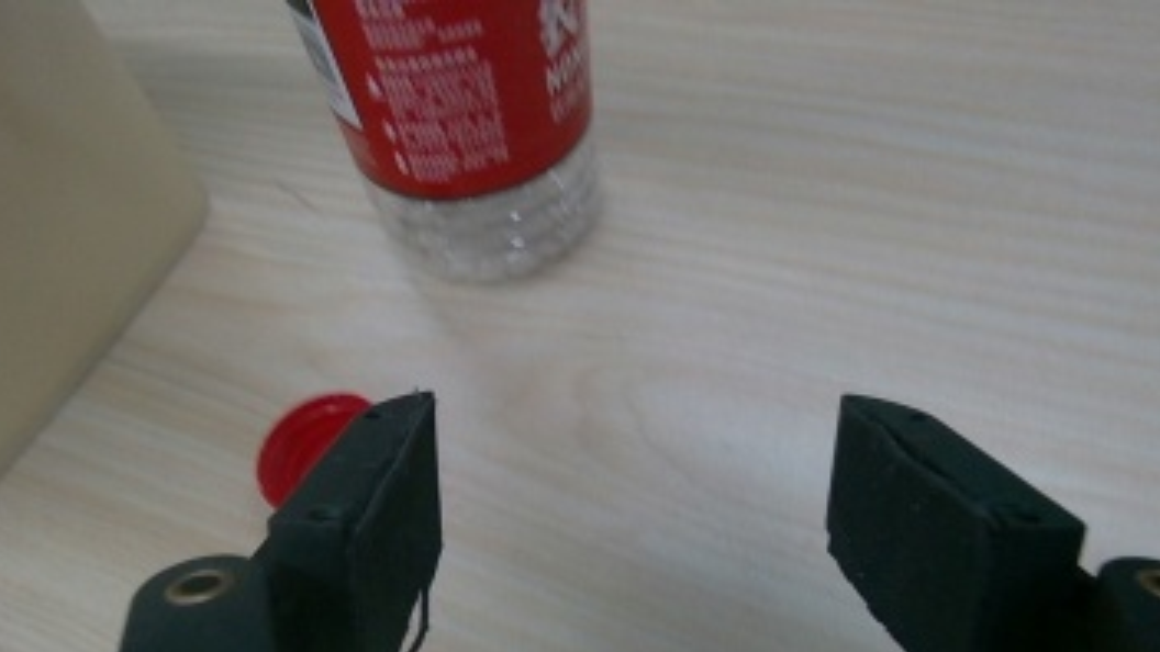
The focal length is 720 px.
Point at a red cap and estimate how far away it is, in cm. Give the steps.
Pixel: (298, 442)
Edge pixels: (257, 488), (341, 391)
Apparent span = sqrt((341 - 257)^2 + (488 - 391)^2) = 128 px
Actual span: about 2.9 cm
Distance from the camera = focal length * actual span / apparent span = 720 * 2.9 / 128 = 16.3 cm
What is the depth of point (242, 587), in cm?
6.4
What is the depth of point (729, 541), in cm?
15.6
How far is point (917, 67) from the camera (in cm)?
22.6
